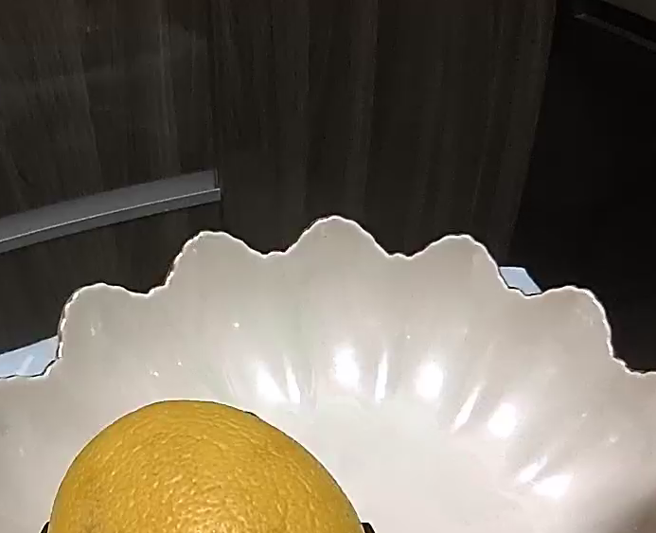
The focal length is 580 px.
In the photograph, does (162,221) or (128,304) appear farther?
(162,221)

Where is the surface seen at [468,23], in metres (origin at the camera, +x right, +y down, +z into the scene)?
(0.170, -0.284, 0.621)

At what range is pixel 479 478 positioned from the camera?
241mm

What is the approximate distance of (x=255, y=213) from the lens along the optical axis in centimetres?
63.5

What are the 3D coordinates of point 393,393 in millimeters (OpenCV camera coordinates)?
(31, 58, 267)

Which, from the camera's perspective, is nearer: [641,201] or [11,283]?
[11,283]

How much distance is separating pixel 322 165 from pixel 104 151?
0.236 meters

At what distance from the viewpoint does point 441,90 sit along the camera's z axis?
2.159 ft

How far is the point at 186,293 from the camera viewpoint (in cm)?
25.0

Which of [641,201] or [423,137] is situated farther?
[423,137]

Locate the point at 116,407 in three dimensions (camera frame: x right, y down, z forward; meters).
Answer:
(-0.084, 0.056, 0.218)

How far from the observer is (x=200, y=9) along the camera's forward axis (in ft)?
1.600

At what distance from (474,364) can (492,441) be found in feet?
0.119

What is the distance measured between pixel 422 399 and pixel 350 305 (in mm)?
55

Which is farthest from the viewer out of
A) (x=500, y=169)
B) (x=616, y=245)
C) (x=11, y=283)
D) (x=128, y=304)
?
(x=500, y=169)

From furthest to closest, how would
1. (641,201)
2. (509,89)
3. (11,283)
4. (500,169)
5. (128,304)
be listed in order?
(500,169) → (509,89) → (641,201) → (11,283) → (128,304)

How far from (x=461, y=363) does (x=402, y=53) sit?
1.450 feet

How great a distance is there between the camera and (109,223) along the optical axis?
1.810ft

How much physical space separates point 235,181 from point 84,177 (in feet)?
0.511

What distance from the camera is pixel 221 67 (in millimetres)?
528

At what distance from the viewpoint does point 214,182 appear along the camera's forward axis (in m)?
0.594

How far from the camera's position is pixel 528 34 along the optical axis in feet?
2.120

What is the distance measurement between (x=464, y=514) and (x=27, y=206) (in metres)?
0.471
